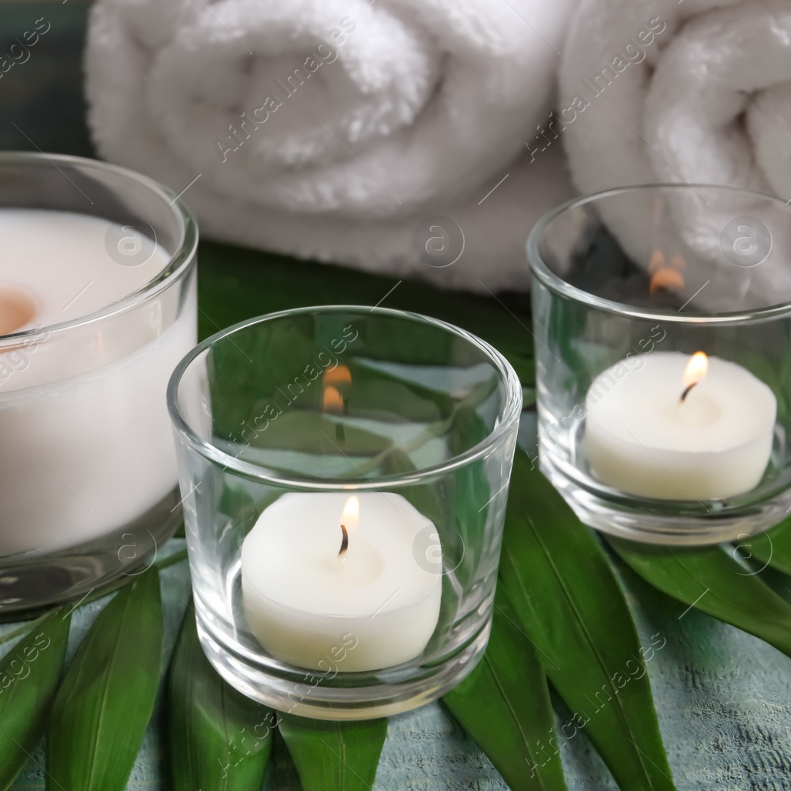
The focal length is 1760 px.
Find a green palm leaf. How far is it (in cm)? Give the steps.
Location: (512, 707)
Endpoints: (499, 594), (529, 789)
Apparent size = √((529 − 499)² + (789 − 594)²) = 197 px
Actual size ≈ 3.7 cm
Distance from the camera = focal length × actual size / apparent size = 1760 × 3.7 / 197 = 33.1 cm
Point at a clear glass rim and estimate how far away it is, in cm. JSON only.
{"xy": [18, 336], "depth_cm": 33.0}
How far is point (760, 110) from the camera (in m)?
0.409
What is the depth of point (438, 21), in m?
0.415
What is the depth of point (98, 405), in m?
0.345
